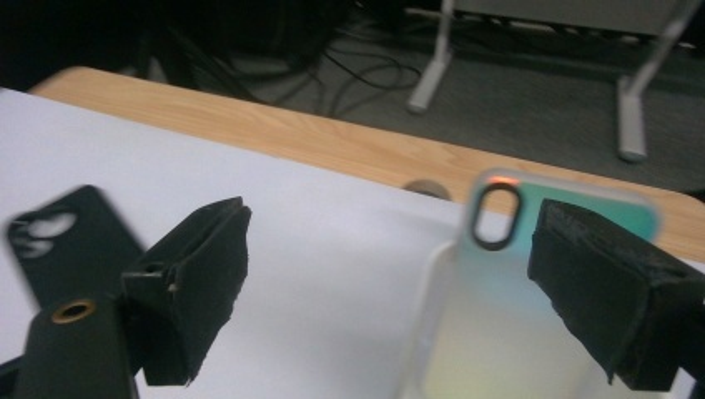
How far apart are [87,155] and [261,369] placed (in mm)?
304

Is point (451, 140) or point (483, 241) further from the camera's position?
point (451, 140)

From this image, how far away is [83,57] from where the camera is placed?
48.44 inches

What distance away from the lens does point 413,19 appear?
1.89 meters

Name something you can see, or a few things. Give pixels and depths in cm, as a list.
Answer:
- pale iridescent phone case [532,316]: 17.4 cm

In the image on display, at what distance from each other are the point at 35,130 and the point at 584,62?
193.7 cm

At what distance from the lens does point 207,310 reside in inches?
2.90

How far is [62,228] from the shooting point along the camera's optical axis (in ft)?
0.99

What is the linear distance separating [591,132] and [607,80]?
378mm

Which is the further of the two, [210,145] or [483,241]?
[210,145]

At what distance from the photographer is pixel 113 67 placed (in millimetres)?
1348

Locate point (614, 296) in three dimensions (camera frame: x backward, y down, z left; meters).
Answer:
(-0.068, 0.019, -0.050)

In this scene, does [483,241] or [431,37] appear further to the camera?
[431,37]

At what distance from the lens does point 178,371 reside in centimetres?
6.7

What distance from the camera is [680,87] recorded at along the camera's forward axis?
1.48m

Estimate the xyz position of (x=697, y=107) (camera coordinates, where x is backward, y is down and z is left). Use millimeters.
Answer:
(-1403, -357, -1348)

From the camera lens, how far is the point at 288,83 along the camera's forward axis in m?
1.60

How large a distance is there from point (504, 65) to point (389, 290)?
5.436 feet
